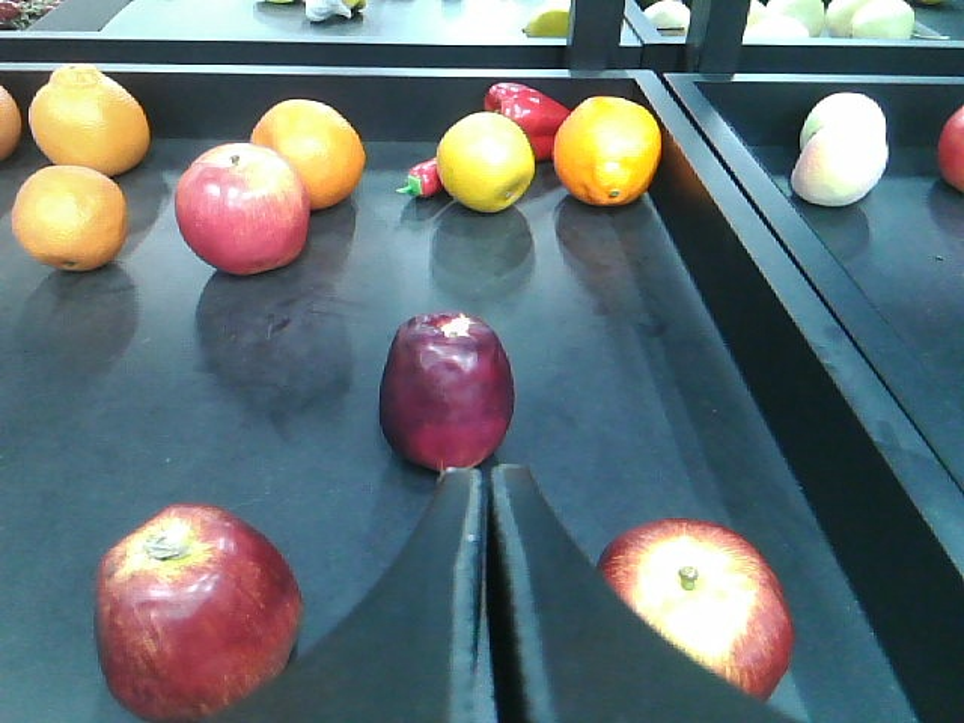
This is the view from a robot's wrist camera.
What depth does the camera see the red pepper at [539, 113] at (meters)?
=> 0.728 meters.
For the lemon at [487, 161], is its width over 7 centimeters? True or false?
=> True.
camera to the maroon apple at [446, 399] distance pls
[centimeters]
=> 37.7 centimeters.
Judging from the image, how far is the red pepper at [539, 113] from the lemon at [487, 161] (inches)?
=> 5.4 inches.
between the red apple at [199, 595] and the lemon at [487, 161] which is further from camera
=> The lemon.
